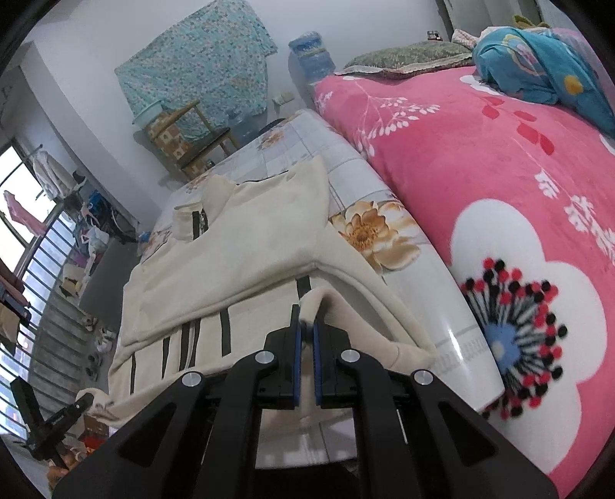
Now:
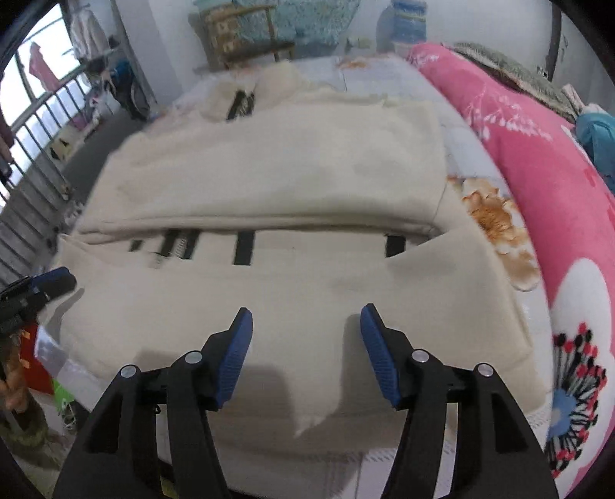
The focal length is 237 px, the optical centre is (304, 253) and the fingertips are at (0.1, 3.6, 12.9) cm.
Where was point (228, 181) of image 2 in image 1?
[205, 282]
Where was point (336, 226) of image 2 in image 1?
[268, 286]
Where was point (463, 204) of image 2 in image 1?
[345, 230]
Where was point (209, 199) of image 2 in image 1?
[198, 298]
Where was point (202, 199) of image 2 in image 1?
[194, 299]
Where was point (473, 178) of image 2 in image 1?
[352, 205]
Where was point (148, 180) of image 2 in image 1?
[159, 297]
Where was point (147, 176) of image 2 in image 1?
[156, 294]
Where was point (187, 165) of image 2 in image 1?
[179, 279]
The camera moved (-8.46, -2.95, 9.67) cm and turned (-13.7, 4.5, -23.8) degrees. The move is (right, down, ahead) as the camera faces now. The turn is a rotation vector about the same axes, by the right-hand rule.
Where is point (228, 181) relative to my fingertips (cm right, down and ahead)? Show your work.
Same point in image 1: (205, 282)
Lens distortion: too large to triangulate
Estimated depth ≈ 19.7 cm
Right of the camera ≈ -6.7 cm
Down from the camera ≈ -6.5 cm
Offset = (right, down, depth) − fingertips = (-6.7, -6.5, 19.7) − (0.1, 3.6, 12.9) = (-6.8, -10.1, 6.8) cm
If I closed now, would that point be between the fingertips? no
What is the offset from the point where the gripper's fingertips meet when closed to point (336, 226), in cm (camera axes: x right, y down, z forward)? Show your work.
Same point in image 1: (268, 286)
Lens distortion: small
Corrected for the turn = (268, 286) rotated by (13.7, -4.5, 23.8) degrees = (250, 209)
Parallax in x = 250 − 336 = -86 px
Pixels from centre = 250 − 304 = -54 px
Depth = (focal length × move right − pixels from centre × move ahead) / parallax = (237 × (-8.46) − (-54) × 9.67) / (-86) = (-2005.02 − (-522.18)) / (-86) = -1482.84 / (-86) = 17.2 cm
Right of the camera = (x − centre x) × depth / focal length = (336 − 304) × 17.2 / 237 = 2.3 cm
Down from the camera = (y − centre y) × depth / focal length = (226 − 253) × 17.2 / 237 = -2.0 cm
Offset = (right, down, depth) − fingertips = (2.3, -2.0, 17.2) − (0.1, 3.6, 12.9) = (2.2, -5.6, 4.3) cm
If I closed now, would that point be between the fingertips? no
